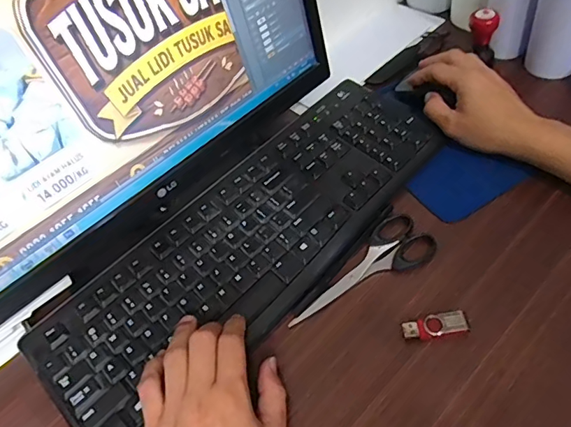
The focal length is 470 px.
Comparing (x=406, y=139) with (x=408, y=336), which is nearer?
(x=408, y=336)

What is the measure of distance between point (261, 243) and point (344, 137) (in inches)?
6.20

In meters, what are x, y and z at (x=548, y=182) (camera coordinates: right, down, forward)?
(0.261, -0.031, 0.455)

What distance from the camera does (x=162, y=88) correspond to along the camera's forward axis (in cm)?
38.9

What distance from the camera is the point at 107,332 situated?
424 millimetres

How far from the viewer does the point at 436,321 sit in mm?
391

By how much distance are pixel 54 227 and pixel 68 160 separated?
5.8 centimetres

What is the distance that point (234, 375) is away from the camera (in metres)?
0.347

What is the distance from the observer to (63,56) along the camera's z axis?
0.327 meters

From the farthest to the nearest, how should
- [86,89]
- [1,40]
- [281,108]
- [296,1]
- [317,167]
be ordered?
[281,108] → [317,167] → [296,1] → [86,89] → [1,40]

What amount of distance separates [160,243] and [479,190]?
32.1 centimetres

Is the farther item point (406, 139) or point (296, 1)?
point (406, 139)

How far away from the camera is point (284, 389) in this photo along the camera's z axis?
378 millimetres

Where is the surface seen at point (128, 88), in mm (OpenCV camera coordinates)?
(-121, -98, 369)

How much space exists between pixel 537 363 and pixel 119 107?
38.3 cm

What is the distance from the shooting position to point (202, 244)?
461 mm

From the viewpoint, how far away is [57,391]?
0.404 meters

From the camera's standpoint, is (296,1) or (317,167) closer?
(296,1)

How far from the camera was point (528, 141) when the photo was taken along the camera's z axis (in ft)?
1.487

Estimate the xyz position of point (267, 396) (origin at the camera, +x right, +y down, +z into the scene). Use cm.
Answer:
(-1.3, 13.8, 37.0)

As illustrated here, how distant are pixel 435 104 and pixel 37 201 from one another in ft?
1.310

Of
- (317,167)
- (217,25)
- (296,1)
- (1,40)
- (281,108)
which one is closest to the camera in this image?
(1,40)

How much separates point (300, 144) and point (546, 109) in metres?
0.326
